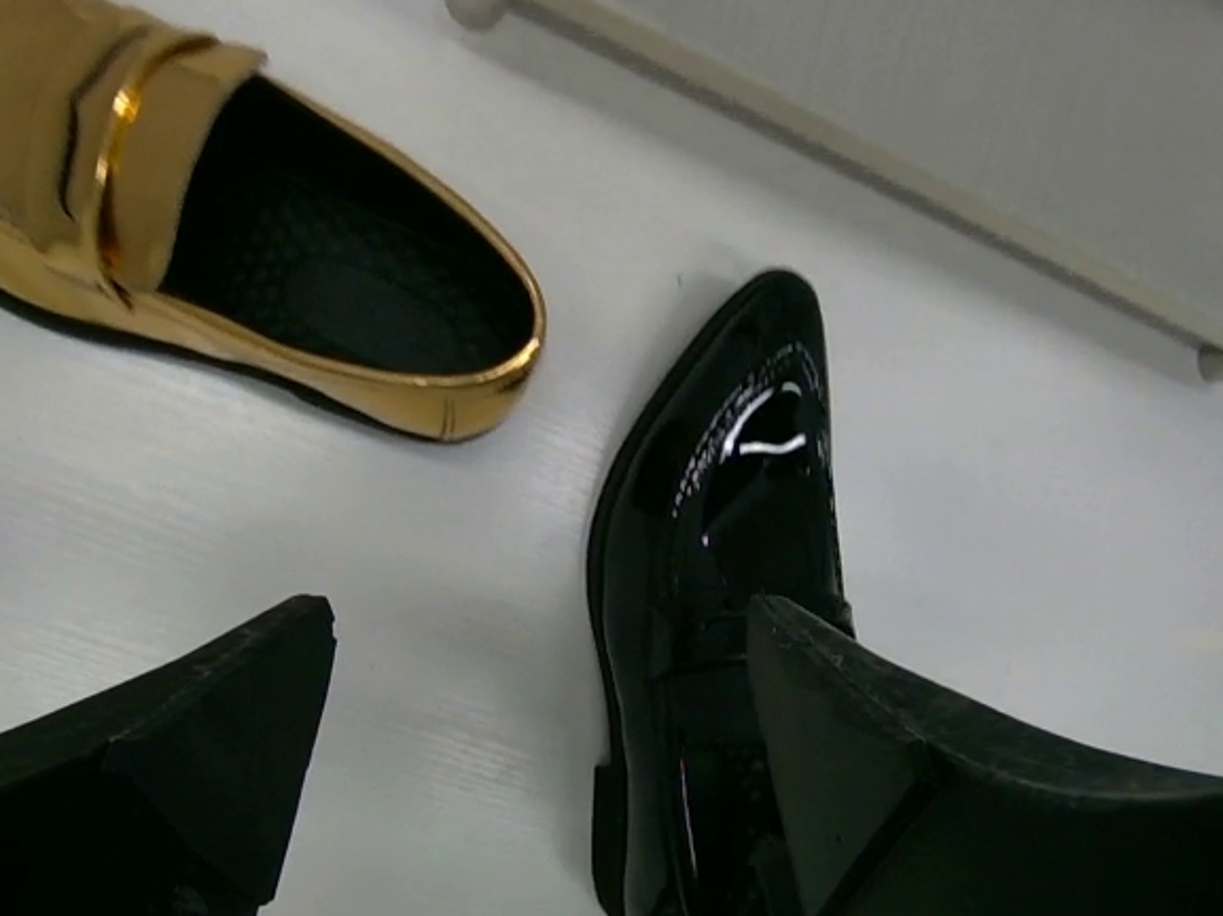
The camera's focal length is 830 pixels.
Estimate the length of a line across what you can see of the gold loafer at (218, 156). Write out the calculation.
Physical size ≈ 9.7 cm
Endpoints: (162, 346), (250, 49)
Size in the image = √((250 − 162)² + (346 − 49)²) = 310 px
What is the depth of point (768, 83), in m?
0.306
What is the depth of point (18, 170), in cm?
24.1
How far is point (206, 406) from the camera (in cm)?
31.2
